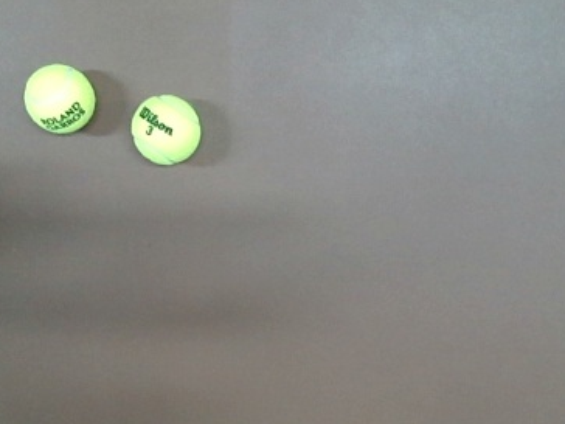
Q: How far from the camera would you say the surface at (173, 308) is? Report lengths in mm.
A: approximately 680 millimeters
Q: The surface at (173, 308) from the surface at (214, 218), distance? Report lengths in mm.
A: approximately 117 millimeters
Q: What is the depth value of the surface at (449, 354)? Report lengths in mm.
A: approximately 669 millimeters
Q: What's the straight distance from the surface at (506, 275) over to the surface at (204, 274)? Report lengths in mm.
A: approximately 331 millimeters
Q: Work out how far the surface at (20, 323) is from the camera's viewpoint. Report lengths in mm.
A: approximately 694 millimeters
Q: Where along the depth axis is the surface at (30, 56), counting from the camera? Report lengths in mm.
A: approximately 645 millimeters
Q: How far is the surface at (20, 323) away from the surface at (449, 354)? Report lengths in mm.
A: approximately 500 millimeters
Q: what is distance of the surface at (506, 275) to the camera
Report lengths in mm.
A: approximately 652 millimeters
